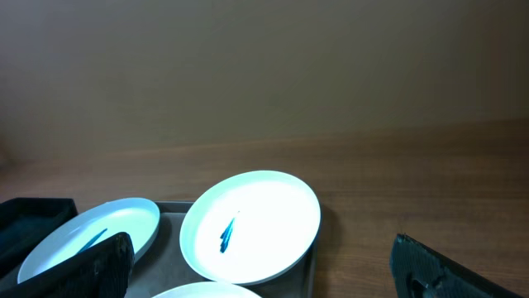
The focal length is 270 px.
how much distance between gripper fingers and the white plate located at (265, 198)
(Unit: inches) Roughly 12.1 in.
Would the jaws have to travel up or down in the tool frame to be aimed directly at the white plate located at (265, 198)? Down.
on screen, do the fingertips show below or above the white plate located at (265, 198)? Below.
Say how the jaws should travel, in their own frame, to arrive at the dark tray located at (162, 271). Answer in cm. Left: 12.5 cm / down: 20.7 cm / forward: 16.5 cm.
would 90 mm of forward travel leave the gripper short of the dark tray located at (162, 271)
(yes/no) Yes.
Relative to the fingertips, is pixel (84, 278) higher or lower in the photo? Lower.
